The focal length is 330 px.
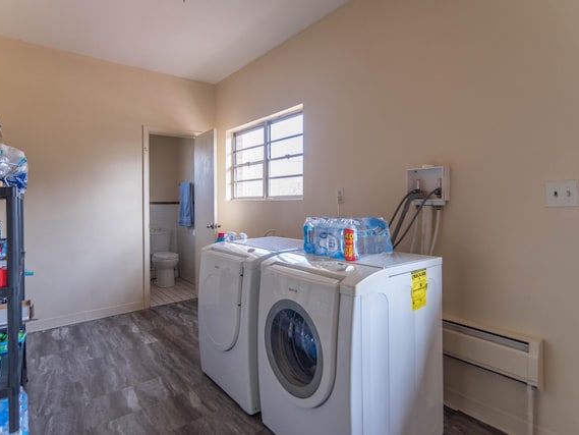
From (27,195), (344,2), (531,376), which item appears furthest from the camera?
(27,195)

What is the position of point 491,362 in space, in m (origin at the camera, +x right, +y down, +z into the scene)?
(0.98, 0.70, 1.60)

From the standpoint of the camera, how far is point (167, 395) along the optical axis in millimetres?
1951

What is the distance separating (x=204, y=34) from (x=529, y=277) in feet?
9.42

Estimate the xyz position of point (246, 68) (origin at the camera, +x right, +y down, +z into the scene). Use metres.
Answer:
(-0.44, -1.54, 3.43)

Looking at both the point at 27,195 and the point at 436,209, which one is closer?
the point at 436,209

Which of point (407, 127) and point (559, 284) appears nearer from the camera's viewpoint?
point (559, 284)

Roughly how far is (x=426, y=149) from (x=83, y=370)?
8.71ft

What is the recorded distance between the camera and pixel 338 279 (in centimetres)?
129

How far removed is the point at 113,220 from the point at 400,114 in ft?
9.43

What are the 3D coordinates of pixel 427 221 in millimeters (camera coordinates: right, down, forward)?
(794, 23, 1897)

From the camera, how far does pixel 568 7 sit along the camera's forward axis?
141cm

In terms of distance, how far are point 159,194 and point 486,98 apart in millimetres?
4463

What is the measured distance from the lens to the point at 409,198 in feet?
6.27

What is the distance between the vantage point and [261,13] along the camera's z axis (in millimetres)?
2479

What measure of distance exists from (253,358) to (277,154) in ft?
6.67

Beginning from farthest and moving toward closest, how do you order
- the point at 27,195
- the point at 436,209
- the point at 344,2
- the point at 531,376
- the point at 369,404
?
1. the point at 27,195
2. the point at 344,2
3. the point at 436,209
4. the point at 531,376
5. the point at 369,404

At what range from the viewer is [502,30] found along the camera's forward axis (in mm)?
1597

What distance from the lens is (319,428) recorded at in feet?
4.40

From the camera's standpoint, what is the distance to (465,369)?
1782 millimetres

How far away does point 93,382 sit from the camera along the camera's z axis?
82.7 inches

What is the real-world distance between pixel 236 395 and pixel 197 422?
0.23m
